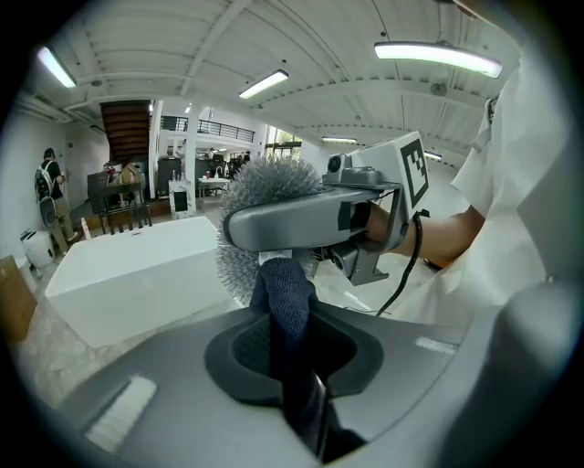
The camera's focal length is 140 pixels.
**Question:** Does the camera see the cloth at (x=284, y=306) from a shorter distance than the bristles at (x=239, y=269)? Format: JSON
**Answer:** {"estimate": true}

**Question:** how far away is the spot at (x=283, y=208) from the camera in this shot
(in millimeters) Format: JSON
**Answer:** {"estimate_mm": 77}

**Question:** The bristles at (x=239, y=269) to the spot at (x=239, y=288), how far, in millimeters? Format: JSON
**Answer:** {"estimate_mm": 17}

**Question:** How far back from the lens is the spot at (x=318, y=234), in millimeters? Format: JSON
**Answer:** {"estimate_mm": 85}

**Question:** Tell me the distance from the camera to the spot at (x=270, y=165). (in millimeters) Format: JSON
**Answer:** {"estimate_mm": 86}

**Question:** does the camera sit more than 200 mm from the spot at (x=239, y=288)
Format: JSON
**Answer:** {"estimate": false}

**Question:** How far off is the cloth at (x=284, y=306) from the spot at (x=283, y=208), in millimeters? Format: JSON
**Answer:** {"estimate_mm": 54}

